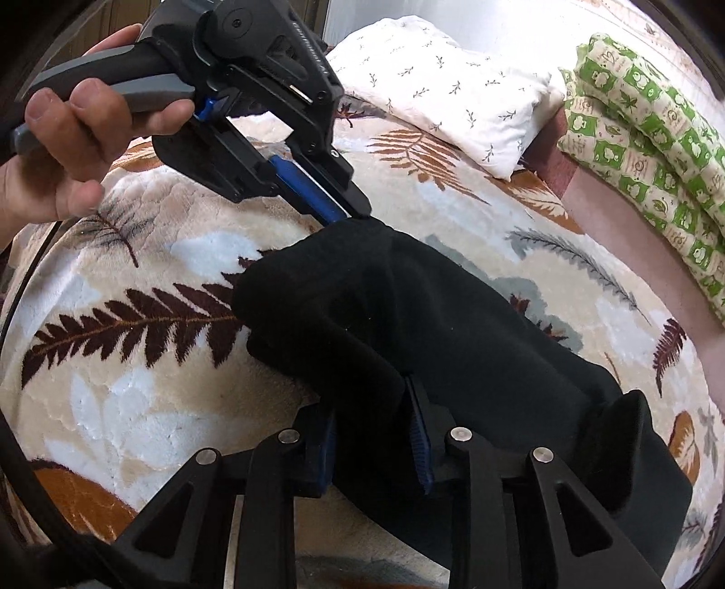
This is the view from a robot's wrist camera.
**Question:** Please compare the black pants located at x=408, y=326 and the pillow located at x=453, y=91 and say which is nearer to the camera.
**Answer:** black pants

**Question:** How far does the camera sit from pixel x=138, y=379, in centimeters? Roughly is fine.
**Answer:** 10

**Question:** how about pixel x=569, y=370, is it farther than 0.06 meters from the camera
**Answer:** Yes.

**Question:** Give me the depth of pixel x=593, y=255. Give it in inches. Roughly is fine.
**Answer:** 11

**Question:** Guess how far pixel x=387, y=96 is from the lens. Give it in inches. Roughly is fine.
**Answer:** 12

